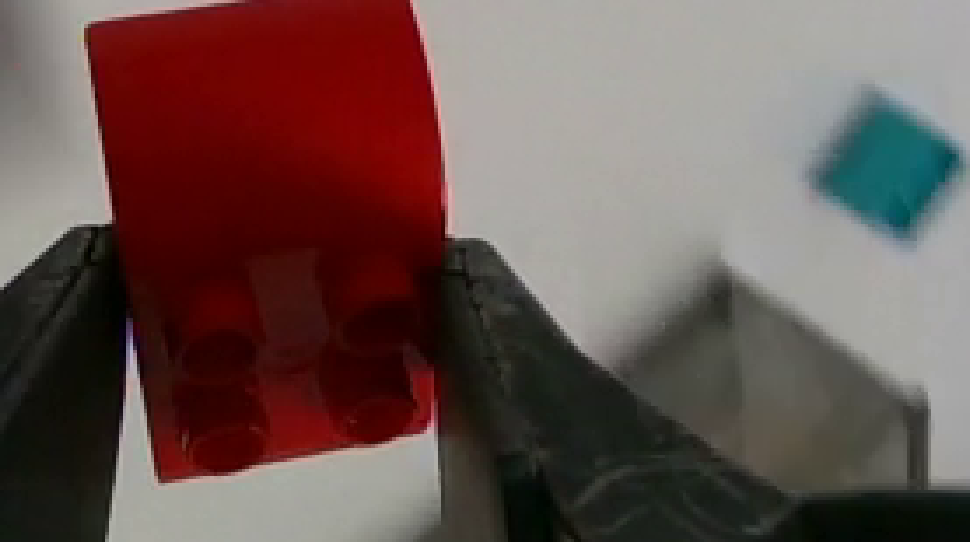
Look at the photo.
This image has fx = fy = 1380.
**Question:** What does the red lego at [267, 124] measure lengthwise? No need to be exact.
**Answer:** about 5 cm

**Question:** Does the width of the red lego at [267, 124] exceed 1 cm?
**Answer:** yes

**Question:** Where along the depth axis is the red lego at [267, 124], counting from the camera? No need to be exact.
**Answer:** about 13 cm

